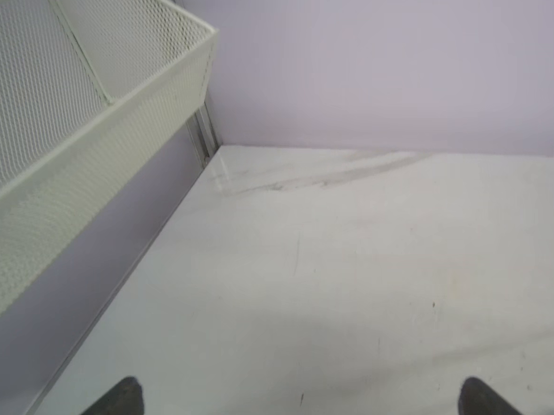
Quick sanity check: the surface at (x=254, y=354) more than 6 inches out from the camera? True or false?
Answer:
true
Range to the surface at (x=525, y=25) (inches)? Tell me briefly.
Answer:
From the viewpoint of this photo, the surface at (x=525, y=25) is 12.4 inches away.
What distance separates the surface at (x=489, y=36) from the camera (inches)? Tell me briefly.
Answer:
In this image, the depth of the surface at (x=489, y=36) is roughly 13.1 inches.
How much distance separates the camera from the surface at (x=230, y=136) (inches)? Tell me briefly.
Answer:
From the viewpoint of this photo, the surface at (x=230, y=136) is 20.8 inches away.
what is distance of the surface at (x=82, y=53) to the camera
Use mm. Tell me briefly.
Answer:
Measured from the camera, the surface at (x=82, y=53) is 294 millimeters away.
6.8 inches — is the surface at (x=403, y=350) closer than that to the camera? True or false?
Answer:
false
